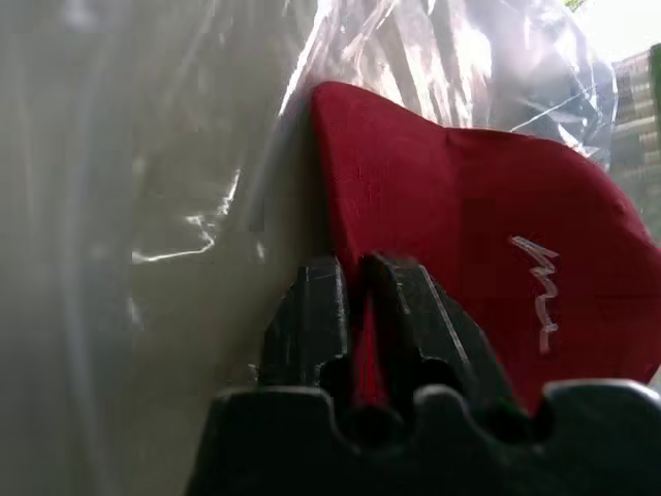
Q: Looking at this photo, what's the depth of the spot at pixel (434, 304), in centimetres?
A: 7.4 cm
Q: Of the spot at pixel (560, 402) and the spot at pixel (17, 67), which has the smaller depth?
A: The spot at pixel (560, 402)
Q: Measure the spot at pixel (68, 336) to the spot at pixel (560, 402), straight line. Report lengths in centimetres.
A: 10.3 cm
Q: camera distance: the spot at pixel (53, 401) less than the spot at pixel (417, 334)? (yes/no)
A: No
Q: distance from camera to the spot at pixel (64, 272), in centimetres?
A: 9.7 cm
Q: How far do you reckon the spot at pixel (417, 334) is from the spot at pixel (17, 67), in centimetres?
A: 10.1 cm
